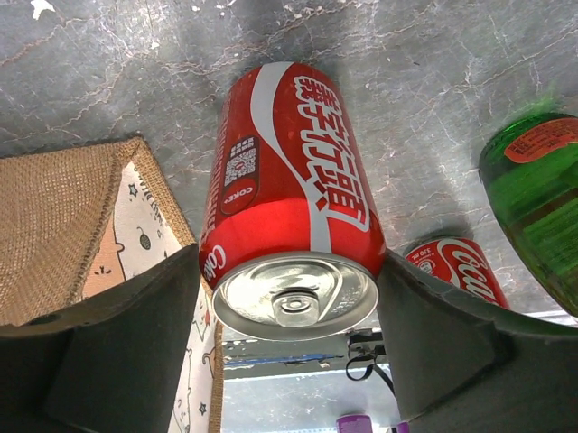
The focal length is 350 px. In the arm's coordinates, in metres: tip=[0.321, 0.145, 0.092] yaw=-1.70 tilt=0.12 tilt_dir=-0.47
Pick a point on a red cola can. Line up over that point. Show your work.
Red cola can: pixel (292, 254)
Spot straight below the gripper: (284, 257)
Gap right in the picture: about 0.000 m
Gap up in the picture: about 0.043 m
Picture right, in the arm's axes = (cos(yaw), sin(yaw)) = (cos(-1.70), sin(-1.70)) = (-0.129, -0.992)
Picture up, in the arm's axes = (-sin(yaw), cos(yaw)) = (0.992, -0.129)
Move = gap right * picture right + gap up * picture up = 0.000 * (-0.129, -0.992) + 0.043 * (0.992, -0.129) = (0.043, -0.006) m
Target = tip + move = (0.321, 0.145) + (0.043, -0.006) = (0.364, 0.139) m
Distance to move = sqrt(0.043^2 + (-0.006)^2) = 0.043 m
Lined up to begin with (within 0.02 m)? 0.043 >= 0.02, so no
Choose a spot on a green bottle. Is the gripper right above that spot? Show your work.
Green bottle: pixel (528, 162)
Spot straight below the gripper: (284, 257)
Gap right in the picture: about 0.129 m
Gap up in the picture: about 0.010 m
Picture right, in the arm's axes = (cos(yaw), sin(yaw)) = (cos(-1.70), sin(-1.70)) = (-0.129, -0.992)
Picture up, in the arm's axes = (-sin(yaw), cos(yaw)) = (0.992, -0.129)
Move = gap right * picture right + gap up * picture up = 0.129 * (-0.129, -0.992) + 0.010 * (0.992, -0.129) = (-0.007, -0.129) m
Target = tip + move = (0.321, 0.145) + (-0.007, -0.129) = (0.314, 0.016) m
Distance to move = sqrt((-0.007)^2 + (-0.129)^2) = 0.129 m
Lined up (within 0.02 m)? 0.129 >= 0.02, so no
